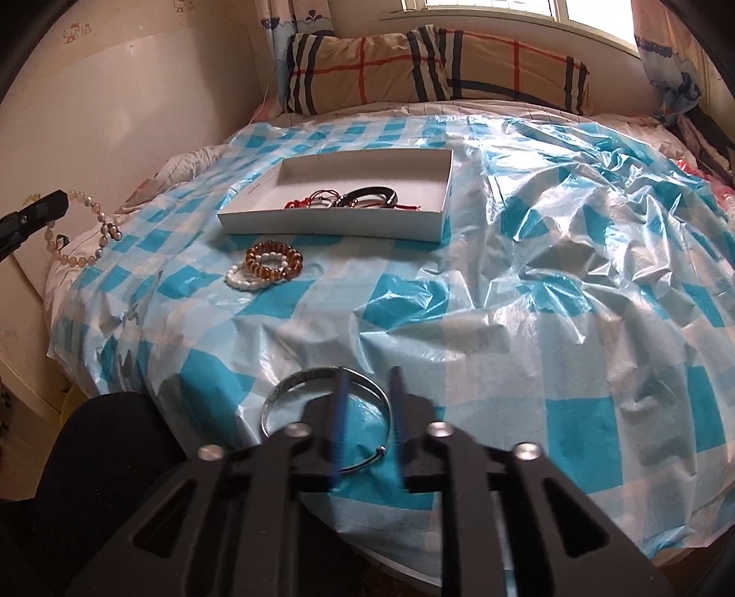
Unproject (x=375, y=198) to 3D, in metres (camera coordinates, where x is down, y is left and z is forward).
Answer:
(-0.138, -0.009, 0.338)

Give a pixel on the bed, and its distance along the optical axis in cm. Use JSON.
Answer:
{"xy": [597, 285], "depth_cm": 16.6}

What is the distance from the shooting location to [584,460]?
3.88 inches

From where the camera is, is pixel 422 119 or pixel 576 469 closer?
pixel 576 469

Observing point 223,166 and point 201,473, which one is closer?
point 201,473

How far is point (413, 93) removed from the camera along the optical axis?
30.41 inches

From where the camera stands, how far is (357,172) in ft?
1.32

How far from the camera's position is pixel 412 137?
1.811 ft

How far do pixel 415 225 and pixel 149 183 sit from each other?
2.455 ft

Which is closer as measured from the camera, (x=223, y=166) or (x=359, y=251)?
(x=359, y=251)

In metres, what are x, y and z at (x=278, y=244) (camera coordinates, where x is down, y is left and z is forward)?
(-0.068, 0.097, 0.285)

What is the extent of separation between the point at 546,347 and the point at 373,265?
0.523 ft

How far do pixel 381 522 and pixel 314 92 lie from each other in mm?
1201

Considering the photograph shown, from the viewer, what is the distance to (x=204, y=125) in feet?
2.72

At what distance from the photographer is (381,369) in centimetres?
15.5

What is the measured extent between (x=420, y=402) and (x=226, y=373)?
4.59 inches

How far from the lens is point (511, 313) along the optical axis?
0.16 metres

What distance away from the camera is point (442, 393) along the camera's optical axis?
0.14 metres

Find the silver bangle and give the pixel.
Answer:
[327,413]
